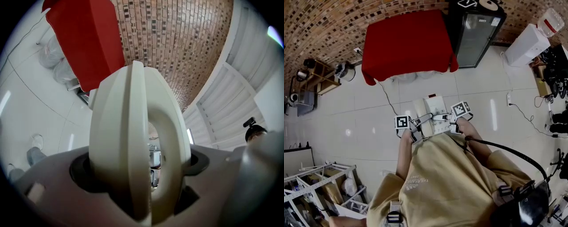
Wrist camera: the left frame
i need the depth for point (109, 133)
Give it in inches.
2.4 in
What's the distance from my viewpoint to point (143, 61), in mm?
898 mm
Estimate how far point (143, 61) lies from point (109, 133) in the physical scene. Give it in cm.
117.1 cm
